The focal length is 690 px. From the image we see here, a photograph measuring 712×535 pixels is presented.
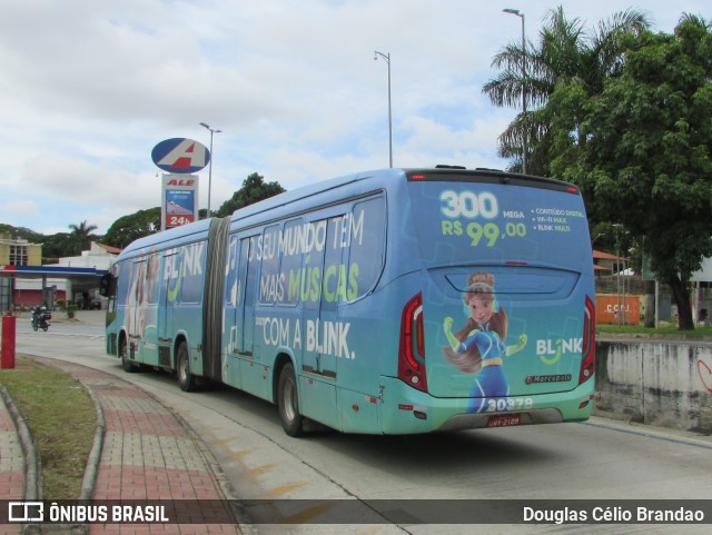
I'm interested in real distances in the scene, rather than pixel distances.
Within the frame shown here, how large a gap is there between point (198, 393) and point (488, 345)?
8.10 m

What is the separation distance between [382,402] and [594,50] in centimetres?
2265

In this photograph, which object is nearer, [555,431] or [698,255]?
[555,431]

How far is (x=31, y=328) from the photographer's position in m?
40.3

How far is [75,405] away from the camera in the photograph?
990 centimetres

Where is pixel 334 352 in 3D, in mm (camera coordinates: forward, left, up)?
(7547, 239, -931)

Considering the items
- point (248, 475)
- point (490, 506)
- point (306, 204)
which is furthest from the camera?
point (306, 204)

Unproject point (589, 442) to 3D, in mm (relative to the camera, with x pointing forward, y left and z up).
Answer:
(8602, -2924, -2192)

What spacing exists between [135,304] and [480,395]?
11591 millimetres

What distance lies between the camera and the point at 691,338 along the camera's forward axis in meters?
20.3

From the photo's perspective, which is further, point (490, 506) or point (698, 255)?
point (698, 255)

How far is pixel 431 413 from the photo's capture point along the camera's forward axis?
21.2ft

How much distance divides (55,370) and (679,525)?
13.2m

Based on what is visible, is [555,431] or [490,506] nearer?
[490,506]

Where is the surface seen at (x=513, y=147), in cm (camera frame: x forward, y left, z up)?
(2897, -665, 508)

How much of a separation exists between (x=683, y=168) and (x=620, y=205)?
1807 millimetres

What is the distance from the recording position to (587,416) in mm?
7379

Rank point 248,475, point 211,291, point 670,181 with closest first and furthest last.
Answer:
1. point 248,475
2. point 211,291
3. point 670,181

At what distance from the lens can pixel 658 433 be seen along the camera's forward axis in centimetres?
912

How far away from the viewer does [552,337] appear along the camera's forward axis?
23.5 ft

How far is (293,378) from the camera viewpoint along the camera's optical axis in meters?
8.70

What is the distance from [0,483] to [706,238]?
18.0 meters

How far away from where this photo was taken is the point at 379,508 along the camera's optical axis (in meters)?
5.87
